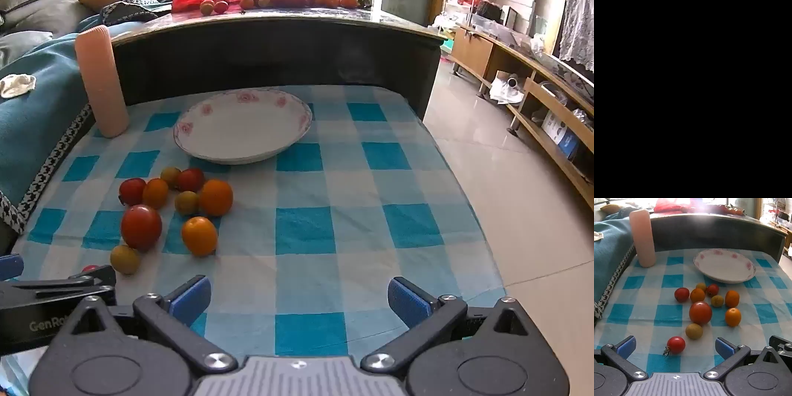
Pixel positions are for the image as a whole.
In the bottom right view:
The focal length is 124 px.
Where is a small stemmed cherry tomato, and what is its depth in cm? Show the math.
Position in the image: (676, 344)
Edge pixels: (665, 348), (685, 342)
Span in the image = √((685 - 665)² + (348 - 342)²) = 21 px
Physical span ≈ 3.2 cm
Depth = focal length · physical span / span in the image = 124 · 3.2 / 21 = 18.9 cm
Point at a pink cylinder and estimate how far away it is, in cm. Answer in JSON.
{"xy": [643, 237], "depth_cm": 29.4}
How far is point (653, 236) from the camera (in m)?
0.390
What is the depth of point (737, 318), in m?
0.203
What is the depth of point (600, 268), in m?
0.242
